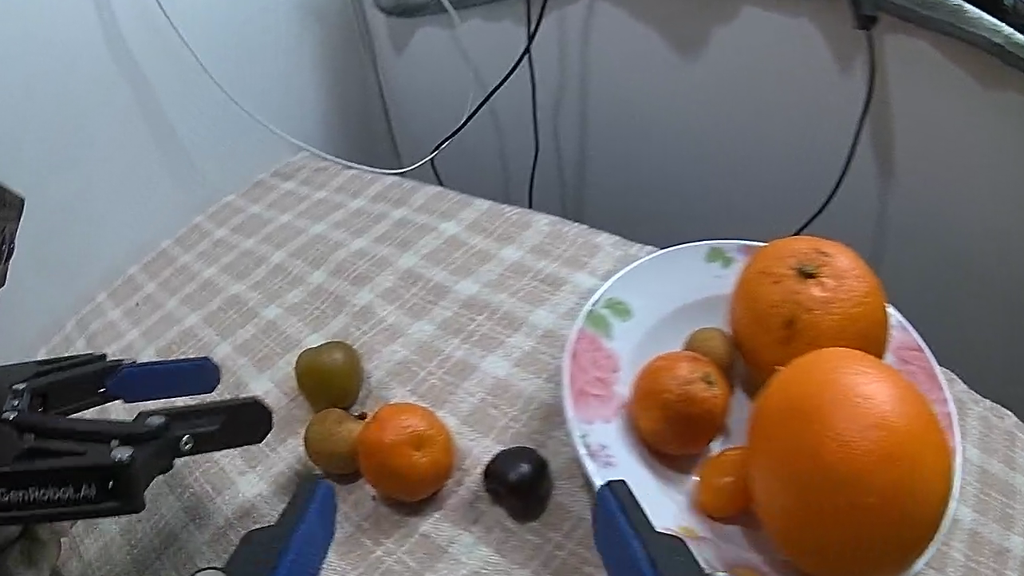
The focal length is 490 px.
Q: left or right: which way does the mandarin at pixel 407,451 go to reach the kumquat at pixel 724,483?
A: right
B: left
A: A
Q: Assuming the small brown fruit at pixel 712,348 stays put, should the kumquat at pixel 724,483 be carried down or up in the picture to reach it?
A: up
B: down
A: A
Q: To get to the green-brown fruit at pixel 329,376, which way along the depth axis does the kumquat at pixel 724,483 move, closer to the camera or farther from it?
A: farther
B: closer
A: A
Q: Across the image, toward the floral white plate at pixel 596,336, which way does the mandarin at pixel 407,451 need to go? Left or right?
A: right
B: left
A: A
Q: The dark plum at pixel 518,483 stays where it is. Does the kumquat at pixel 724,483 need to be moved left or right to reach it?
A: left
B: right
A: A
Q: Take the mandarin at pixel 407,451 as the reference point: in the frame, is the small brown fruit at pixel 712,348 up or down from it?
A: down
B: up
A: B
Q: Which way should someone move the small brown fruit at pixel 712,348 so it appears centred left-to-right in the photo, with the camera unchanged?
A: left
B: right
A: A
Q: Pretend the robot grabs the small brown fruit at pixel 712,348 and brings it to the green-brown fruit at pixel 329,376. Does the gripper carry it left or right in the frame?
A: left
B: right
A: A
